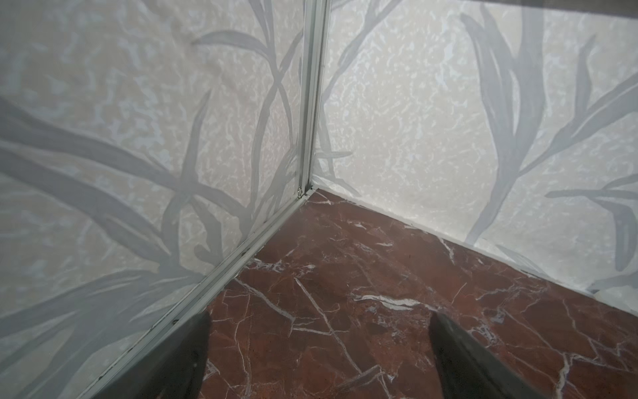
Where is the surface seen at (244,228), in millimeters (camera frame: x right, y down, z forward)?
(-144, 56, 439)

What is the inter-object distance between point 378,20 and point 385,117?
147mm

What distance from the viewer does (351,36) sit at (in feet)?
1.314

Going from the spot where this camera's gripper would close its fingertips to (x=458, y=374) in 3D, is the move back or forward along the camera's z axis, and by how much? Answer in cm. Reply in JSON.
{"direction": "back", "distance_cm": 1.9}

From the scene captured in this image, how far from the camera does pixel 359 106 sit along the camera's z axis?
1.473 ft

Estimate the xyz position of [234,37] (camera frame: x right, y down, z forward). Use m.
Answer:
(-0.106, -0.193, 0.286)

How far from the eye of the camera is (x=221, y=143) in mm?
321

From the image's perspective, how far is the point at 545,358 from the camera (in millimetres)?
291

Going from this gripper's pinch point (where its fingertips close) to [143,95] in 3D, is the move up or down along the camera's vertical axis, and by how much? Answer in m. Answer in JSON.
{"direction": "up", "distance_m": 0.144}

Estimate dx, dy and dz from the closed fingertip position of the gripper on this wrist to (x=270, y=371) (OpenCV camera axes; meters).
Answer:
(-0.052, 0.129, 0.152)

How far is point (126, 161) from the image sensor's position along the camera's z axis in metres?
0.222

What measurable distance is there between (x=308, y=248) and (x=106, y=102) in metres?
0.303

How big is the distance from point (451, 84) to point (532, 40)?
3.96 inches

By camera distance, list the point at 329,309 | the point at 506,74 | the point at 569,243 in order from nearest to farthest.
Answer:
the point at 329,309 < the point at 506,74 < the point at 569,243

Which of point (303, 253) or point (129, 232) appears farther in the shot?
point (303, 253)

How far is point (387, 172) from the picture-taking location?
0.485 m

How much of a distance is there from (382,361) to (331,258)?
0.153 m

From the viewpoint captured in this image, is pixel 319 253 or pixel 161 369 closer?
pixel 161 369

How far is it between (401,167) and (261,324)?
1.222ft

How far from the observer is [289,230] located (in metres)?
0.419

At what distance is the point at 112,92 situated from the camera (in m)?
0.196

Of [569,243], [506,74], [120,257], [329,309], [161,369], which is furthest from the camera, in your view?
[569,243]

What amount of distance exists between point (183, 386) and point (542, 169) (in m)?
0.515

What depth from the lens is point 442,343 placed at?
0.275 ft

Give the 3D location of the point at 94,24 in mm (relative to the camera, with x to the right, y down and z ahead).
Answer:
(-174, -127, 173)

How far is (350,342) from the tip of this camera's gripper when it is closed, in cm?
22.2
